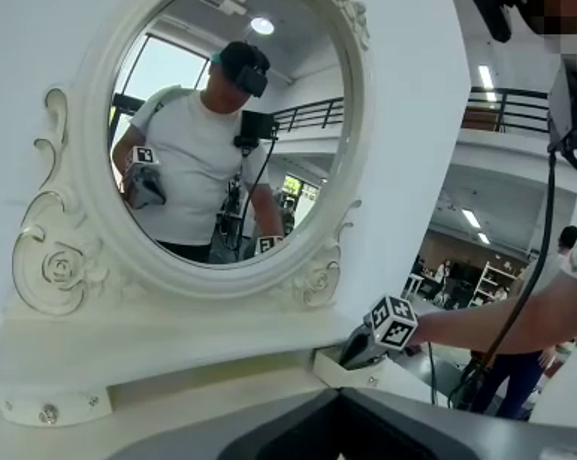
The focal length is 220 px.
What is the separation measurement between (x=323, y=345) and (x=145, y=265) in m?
0.388

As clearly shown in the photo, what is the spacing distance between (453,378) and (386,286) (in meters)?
2.268

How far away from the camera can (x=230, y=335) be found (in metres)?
0.388

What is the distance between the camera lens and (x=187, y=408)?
0.948 ft

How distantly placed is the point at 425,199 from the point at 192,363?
97.9cm

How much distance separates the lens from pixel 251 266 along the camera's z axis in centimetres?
46.6

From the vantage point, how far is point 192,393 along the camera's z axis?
32.2 centimetres

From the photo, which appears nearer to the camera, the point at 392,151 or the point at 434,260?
the point at 392,151

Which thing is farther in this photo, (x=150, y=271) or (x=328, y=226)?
(x=328, y=226)

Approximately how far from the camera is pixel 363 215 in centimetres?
61.7

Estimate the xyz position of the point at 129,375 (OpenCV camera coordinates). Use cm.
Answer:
(-22.1, 17.7, 23.6)

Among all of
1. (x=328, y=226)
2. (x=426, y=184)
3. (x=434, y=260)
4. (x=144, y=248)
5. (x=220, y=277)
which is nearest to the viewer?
(x=144, y=248)

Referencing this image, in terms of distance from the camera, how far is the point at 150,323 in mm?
346

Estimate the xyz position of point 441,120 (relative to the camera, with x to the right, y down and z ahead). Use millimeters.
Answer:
(595, -484, 784)

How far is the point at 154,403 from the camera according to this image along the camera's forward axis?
0.909 feet

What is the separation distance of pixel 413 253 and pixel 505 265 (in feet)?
16.419

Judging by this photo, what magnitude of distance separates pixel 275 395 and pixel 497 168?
10.798 ft

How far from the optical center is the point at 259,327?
441mm

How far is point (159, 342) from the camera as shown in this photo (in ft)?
1.018

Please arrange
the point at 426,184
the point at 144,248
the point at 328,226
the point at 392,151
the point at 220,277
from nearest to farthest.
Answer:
the point at 144,248
the point at 220,277
the point at 328,226
the point at 392,151
the point at 426,184

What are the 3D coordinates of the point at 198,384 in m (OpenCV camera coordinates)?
(-0.179, 0.272, 0.347)

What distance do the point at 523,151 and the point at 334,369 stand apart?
10.629ft

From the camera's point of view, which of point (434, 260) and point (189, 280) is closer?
point (189, 280)
